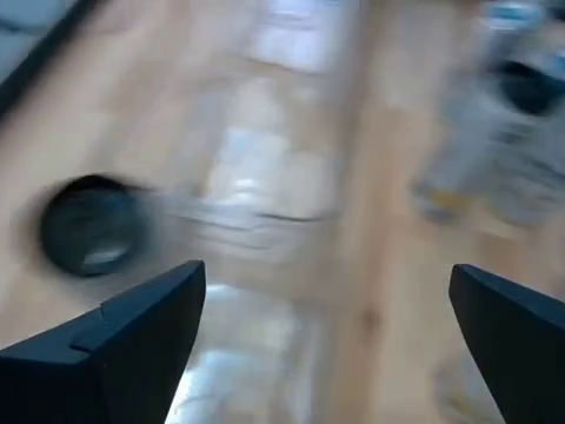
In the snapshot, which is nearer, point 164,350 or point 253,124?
point 164,350

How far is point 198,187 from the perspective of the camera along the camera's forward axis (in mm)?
372

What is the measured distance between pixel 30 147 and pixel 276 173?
237mm

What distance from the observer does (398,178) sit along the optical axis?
15.99 inches

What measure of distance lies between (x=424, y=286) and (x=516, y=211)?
137 mm

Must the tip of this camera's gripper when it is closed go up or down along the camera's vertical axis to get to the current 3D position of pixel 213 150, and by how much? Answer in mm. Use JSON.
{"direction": "up", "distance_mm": 84}

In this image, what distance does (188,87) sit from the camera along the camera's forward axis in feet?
1.415

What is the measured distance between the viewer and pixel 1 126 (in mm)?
378

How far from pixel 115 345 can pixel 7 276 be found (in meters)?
0.316

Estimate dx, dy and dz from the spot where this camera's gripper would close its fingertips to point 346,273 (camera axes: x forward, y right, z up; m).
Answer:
(0.239, 0.045, -0.037)

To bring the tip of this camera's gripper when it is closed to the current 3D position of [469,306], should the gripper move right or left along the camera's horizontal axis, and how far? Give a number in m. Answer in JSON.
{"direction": "right", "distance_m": 0.034}

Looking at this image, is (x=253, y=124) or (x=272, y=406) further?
(x=253, y=124)

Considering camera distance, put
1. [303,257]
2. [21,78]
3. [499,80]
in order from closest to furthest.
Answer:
1. [499,80]
2. [303,257]
3. [21,78]

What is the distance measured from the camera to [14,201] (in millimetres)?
343

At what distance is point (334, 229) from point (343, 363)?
4.83 inches

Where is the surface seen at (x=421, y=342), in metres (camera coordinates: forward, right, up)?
(0.325, 0.121, -0.113)

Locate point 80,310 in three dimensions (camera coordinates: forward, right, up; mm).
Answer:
(306, -160, -78)

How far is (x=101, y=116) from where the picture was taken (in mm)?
399

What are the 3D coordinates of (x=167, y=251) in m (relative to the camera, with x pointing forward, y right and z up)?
(0.338, -0.100, -0.035)

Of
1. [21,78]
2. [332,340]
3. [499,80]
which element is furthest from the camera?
[21,78]

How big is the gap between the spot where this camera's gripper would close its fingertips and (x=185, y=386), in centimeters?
22.9

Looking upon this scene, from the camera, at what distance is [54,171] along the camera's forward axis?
1.188ft

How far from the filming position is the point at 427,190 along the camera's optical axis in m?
0.362

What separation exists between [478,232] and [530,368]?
1.136 feet

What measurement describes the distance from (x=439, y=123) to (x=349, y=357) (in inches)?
11.73

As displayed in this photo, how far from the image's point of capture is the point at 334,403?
0.295 metres
